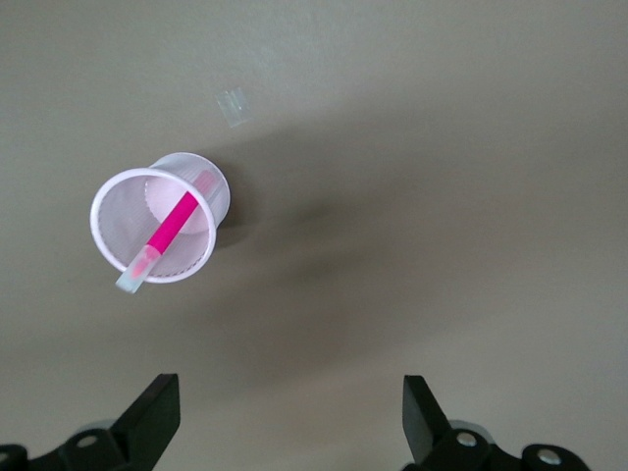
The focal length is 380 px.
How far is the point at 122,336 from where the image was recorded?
1.391ft

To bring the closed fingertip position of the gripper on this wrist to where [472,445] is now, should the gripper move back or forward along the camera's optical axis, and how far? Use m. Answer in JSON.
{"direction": "back", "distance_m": 0.064}

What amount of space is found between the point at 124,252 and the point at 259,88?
0.596ft

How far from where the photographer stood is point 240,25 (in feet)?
1.050

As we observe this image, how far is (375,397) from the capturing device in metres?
0.480

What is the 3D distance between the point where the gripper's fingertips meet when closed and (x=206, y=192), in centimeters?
18.7

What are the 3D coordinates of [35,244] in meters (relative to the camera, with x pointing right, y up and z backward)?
(-0.283, -0.005, -0.379)

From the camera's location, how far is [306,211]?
38.4 centimetres

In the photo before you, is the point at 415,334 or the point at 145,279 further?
the point at 415,334

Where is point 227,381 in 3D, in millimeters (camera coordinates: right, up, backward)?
(-108, -170, -455)

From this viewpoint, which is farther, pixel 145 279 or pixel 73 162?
pixel 73 162

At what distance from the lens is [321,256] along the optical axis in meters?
0.403

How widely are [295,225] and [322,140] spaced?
0.289ft

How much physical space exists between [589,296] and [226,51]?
476 mm

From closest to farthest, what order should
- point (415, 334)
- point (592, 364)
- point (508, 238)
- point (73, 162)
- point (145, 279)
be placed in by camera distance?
1. point (145, 279)
2. point (73, 162)
3. point (508, 238)
4. point (415, 334)
5. point (592, 364)

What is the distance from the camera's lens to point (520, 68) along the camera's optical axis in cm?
34.7

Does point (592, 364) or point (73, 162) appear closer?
point (73, 162)

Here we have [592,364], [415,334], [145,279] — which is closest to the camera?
[145,279]

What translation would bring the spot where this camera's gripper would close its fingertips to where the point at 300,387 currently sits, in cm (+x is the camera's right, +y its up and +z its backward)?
(-1.0, -11.9, -30.1)

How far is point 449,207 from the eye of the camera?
1.287ft

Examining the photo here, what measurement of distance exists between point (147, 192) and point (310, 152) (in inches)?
6.28

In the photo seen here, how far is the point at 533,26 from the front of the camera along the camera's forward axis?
0.334m

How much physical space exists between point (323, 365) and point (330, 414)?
7.9 cm

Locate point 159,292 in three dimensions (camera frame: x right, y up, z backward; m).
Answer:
(-0.169, -0.057, -0.407)

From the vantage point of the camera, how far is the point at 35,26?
311mm

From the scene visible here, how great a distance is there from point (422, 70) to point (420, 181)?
0.336 feet

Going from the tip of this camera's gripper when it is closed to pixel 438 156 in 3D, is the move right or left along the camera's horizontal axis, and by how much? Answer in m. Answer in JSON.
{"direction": "right", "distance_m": 0.129}
